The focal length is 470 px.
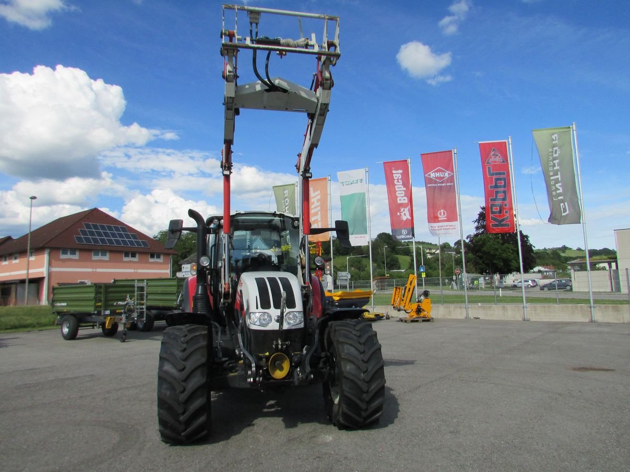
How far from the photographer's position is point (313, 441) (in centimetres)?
475

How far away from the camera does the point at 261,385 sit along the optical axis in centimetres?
470

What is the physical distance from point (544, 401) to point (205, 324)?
4508 millimetres

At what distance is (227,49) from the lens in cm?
553

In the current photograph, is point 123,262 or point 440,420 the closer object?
point 440,420

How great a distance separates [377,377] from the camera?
16.0 ft

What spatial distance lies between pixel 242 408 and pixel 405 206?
16.5m

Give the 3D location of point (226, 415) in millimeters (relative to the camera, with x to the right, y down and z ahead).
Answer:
(-1095, 2206, 5805)

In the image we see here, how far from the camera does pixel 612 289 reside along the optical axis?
1947 cm

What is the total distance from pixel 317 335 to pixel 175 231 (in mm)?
2400

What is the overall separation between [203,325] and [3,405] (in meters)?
3.68

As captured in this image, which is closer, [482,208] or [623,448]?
[623,448]

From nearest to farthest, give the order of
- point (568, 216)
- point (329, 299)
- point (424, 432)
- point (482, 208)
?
point (424, 432) < point (329, 299) < point (568, 216) < point (482, 208)

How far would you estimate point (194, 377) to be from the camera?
4582 mm

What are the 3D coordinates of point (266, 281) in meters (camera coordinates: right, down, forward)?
(-0.53, 0.50, 5.17)

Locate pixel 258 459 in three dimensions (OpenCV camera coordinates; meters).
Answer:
(-0.52, 2.04, 4.31)

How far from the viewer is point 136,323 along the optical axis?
18.1 meters

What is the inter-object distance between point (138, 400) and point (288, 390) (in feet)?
7.06

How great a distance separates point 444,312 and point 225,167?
700 inches

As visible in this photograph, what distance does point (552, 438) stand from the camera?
15.6 feet

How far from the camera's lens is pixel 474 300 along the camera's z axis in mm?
22578

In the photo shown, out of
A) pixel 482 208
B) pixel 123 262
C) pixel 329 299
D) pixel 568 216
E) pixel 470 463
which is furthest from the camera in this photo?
pixel 482 208

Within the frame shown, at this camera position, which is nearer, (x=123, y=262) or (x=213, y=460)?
(x=213, y=460)
